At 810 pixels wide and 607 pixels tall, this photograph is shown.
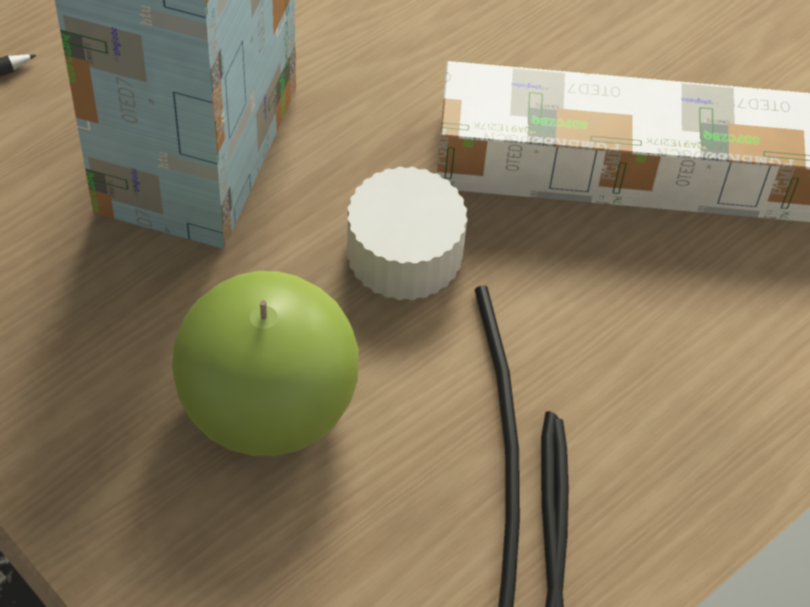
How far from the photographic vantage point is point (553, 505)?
2.317 ft

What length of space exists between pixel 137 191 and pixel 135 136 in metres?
0.04

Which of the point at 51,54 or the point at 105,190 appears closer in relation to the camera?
the point at 105,190

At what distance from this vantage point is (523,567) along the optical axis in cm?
69.7

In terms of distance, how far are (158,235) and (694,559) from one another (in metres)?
0.27

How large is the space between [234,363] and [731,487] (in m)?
0.21

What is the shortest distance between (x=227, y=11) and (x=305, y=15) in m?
0.18

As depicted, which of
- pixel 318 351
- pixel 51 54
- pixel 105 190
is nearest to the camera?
pixel 318 351

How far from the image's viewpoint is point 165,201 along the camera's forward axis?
0.76 m

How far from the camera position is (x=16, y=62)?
2.696ft

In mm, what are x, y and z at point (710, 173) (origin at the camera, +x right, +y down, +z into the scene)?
(134, -57, 773)

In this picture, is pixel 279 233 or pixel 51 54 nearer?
pixel 279 233

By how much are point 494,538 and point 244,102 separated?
0.688ft

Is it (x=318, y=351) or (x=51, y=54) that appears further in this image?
(x=51, y=54)

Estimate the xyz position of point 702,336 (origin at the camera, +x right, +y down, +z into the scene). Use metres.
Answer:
(0.129, 0.014, 0.761)

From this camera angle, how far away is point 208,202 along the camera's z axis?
0.75 m

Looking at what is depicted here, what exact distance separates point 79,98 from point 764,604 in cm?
41.7

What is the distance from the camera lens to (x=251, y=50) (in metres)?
0.73

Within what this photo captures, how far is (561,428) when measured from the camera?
72.6 cm

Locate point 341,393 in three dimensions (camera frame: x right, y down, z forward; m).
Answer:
(-0.025, 0.035, 0.687)

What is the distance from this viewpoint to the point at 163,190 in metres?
0.75

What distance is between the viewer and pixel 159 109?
0.70 meters

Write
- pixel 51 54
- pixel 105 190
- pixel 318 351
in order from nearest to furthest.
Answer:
pixel 318 351 < pixel 105 190 < pixel 51 54
